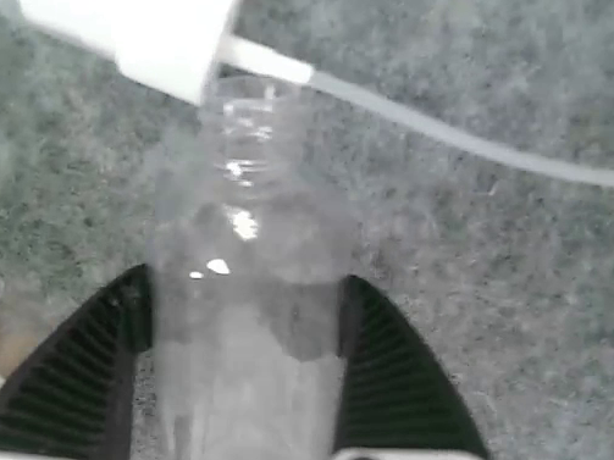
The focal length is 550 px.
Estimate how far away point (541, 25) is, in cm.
11.2
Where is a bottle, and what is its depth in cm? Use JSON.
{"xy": [253, 245], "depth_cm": 11.9}
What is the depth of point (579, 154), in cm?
12.4
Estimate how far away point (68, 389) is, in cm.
9.4
